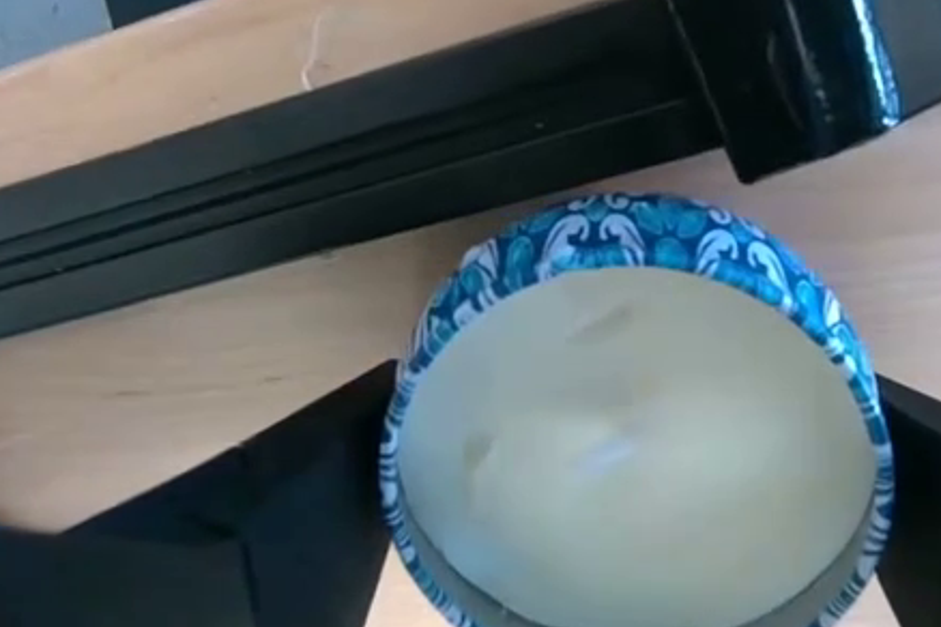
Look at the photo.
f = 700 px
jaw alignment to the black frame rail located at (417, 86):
left: 3 cm, up: 5 cm
